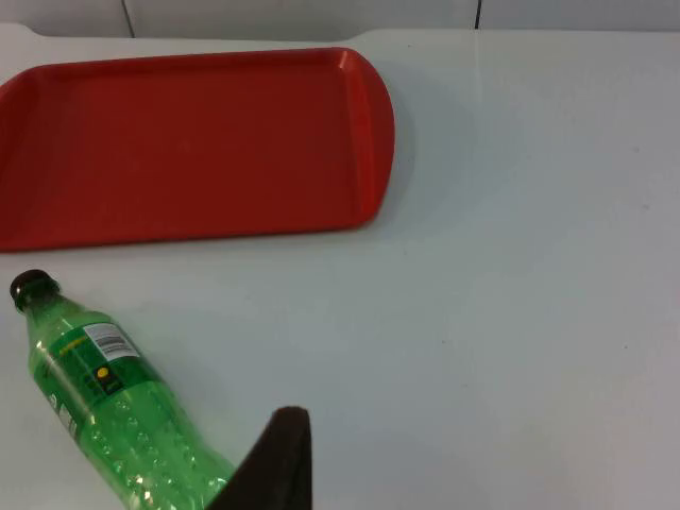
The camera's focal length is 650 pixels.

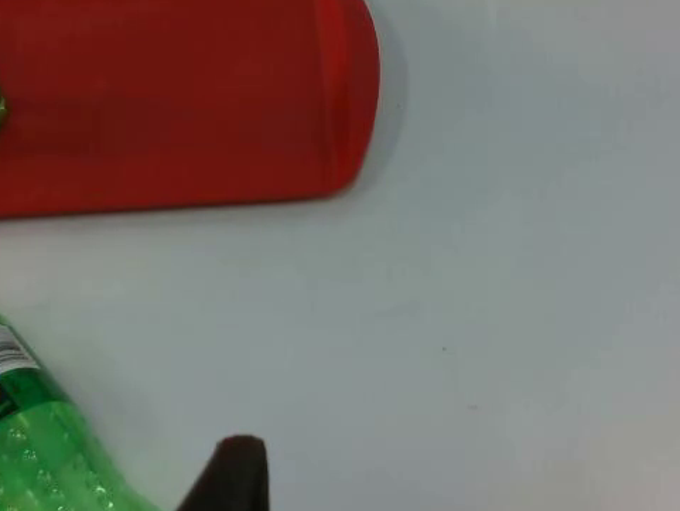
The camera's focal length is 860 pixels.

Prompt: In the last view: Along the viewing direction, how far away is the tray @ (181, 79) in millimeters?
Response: 597 millimeters.

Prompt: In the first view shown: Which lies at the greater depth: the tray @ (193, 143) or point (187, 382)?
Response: The tray @ (193, 143).

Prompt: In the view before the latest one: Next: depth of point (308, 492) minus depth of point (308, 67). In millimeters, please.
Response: -567 millimeters.

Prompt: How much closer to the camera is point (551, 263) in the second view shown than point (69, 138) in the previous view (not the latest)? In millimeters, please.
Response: 119 millimeters.

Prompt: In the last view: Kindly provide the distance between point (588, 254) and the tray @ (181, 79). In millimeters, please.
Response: 296 millimeters.

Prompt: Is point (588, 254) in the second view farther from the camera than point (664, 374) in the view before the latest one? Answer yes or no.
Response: Yes.

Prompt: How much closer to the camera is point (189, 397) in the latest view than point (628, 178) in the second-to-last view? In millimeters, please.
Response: 114 millimeters.

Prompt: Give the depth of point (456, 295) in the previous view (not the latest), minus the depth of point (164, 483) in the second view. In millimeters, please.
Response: 71 millimeters.

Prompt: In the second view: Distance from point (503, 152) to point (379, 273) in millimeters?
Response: 127 millimeters.

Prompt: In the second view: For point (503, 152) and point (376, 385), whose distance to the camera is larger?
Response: Point (503, 152).

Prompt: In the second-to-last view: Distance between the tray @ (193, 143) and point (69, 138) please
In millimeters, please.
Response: 118 millimeters.

